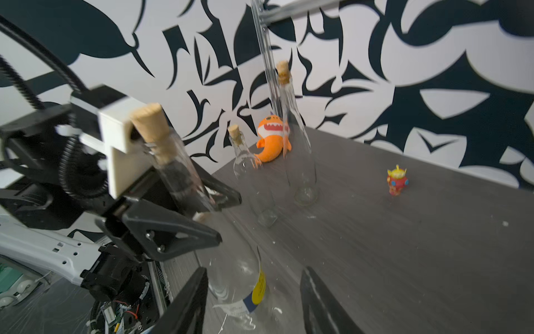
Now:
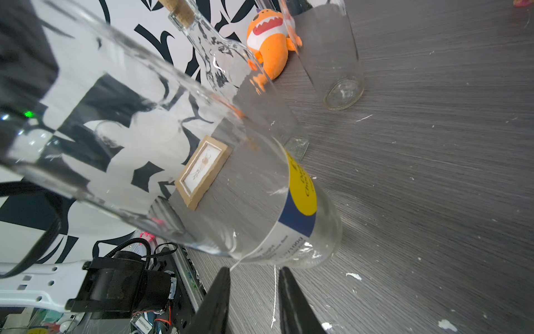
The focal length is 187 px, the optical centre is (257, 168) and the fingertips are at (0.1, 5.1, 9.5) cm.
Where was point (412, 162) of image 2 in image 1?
[326, 255]
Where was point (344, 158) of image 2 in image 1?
[293, 237]
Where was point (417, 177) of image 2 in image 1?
[326, 264]
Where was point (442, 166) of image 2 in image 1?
[338, 262]
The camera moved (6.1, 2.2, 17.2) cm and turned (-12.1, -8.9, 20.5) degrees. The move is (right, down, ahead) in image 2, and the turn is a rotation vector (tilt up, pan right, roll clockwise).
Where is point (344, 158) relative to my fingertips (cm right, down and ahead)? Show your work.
In image 1: (293, 237)
Lens distortion: small, but non-square pixels can throw off triangulation
Estimated depth ~ 28.1 cm
Right of the camera ~ 13.2 cm
Down from the camera ~ -1.3 cm
From the fingertips = (right, down, depth) - fingertips = (13.2, -1.3, 28.1) - (0.1, 5.1, 9.5) = (13.1, -6.4, 18.6) cm
Between the fingers? no
